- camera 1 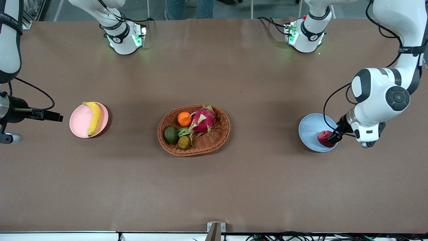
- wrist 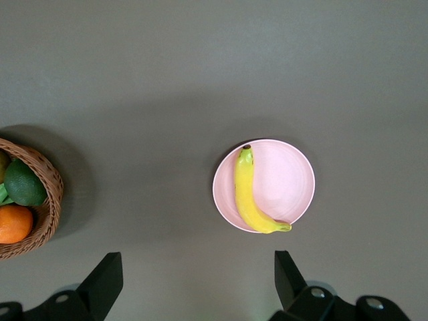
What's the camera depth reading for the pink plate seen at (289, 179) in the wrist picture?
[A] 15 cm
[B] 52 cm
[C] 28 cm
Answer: [B] 52 cm
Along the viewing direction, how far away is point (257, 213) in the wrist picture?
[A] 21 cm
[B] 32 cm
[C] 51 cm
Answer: [C] 51 cm
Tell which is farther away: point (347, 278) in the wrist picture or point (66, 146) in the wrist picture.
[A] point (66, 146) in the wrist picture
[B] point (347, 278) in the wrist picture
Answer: [B] point (347, 278) in the wrist picture
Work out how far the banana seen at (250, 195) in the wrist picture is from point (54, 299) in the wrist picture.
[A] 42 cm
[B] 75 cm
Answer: [A] 42 cm
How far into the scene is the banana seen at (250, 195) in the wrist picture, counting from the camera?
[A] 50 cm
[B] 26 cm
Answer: [A] 50 cm
